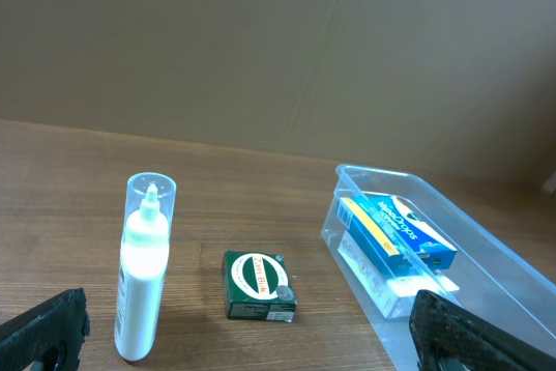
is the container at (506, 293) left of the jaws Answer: No
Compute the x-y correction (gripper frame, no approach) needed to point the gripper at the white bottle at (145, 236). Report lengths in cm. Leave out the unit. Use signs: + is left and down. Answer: (+6.3, +4.4)
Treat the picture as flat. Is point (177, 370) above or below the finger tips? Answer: Below
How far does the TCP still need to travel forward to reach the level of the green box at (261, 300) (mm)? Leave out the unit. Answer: 154
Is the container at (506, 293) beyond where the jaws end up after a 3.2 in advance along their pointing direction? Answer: Yes
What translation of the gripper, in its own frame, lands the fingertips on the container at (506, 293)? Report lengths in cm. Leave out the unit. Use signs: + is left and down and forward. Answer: (-24.7, +16.1, +17.3)
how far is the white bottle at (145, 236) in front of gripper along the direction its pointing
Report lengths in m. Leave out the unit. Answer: 0.098
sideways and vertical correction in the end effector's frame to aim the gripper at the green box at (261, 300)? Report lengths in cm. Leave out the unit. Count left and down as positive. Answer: (-0.9, +14.9)
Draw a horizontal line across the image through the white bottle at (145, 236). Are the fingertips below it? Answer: Yes
